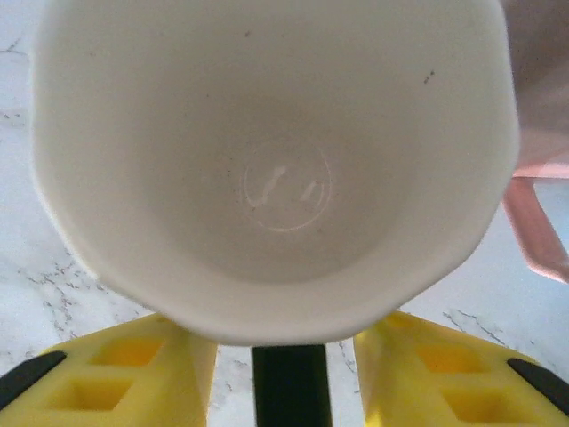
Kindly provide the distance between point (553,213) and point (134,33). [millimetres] roughly 192 mm
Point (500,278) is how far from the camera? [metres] roughly 0.164 m
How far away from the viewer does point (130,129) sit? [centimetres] roughly 7.0 cm
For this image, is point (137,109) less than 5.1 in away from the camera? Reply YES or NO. YES
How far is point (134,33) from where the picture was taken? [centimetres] roughly 6.5 cm
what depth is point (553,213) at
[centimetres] roughly 16.7 cm
